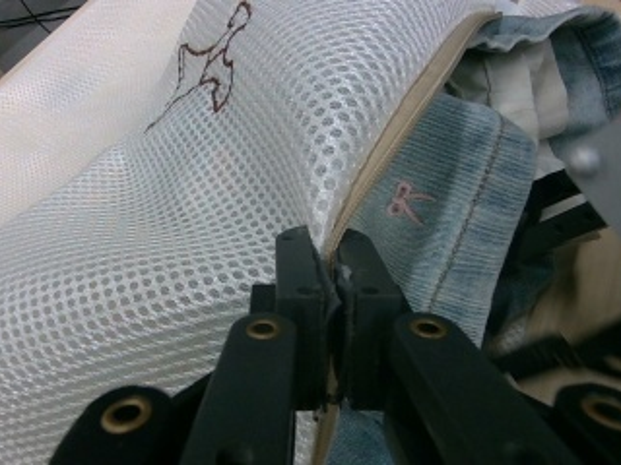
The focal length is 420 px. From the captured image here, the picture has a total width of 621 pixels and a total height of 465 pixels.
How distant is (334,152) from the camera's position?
0.11 meters

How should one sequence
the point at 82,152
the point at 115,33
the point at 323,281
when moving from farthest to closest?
the point at 115,33, the point at 82,152, the point at 323,281

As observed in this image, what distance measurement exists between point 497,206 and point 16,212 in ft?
1.02

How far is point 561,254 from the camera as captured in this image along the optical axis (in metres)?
0.25

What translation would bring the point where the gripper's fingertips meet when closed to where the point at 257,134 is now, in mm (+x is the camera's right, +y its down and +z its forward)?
(-22, -42, 33)

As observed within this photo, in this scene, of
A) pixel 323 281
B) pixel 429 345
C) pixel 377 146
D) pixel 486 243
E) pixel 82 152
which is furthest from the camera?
pixel 82 152

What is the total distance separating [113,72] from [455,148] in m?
0.31

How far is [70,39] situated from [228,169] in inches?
13.37

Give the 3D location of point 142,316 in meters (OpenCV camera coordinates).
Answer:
(-0.050, 0.025, 0.124)

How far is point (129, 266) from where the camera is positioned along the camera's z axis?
0.14m

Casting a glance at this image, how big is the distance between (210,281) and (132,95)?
27.9 centimetres

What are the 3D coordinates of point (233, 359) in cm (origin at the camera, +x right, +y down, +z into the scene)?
(-1.1, 1.9, 6.2)

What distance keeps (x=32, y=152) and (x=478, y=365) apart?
1.189 feet

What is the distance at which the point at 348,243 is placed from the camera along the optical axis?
9.9 centimetres

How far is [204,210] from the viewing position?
0.518 ft

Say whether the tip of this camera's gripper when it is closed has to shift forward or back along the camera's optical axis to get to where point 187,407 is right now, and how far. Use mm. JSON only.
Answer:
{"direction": "back", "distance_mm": 53}

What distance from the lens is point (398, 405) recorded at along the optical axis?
0.07 m

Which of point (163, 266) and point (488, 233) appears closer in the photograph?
point (163, 266)

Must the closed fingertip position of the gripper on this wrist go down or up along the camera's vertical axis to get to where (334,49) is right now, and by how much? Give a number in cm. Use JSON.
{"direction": "up", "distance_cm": 6.2}

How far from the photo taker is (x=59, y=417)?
0.14 metres

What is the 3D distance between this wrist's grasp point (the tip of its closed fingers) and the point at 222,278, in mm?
31

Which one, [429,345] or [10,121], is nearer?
[429,345]

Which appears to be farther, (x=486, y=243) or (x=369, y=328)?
(x=486, y=243)

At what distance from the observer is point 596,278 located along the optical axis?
23.8 centimetres

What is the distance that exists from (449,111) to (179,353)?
0.497ft

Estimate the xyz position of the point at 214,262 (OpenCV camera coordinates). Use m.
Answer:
(-0.030, 0.009, 0.128)

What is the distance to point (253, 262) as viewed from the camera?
4.89 inches
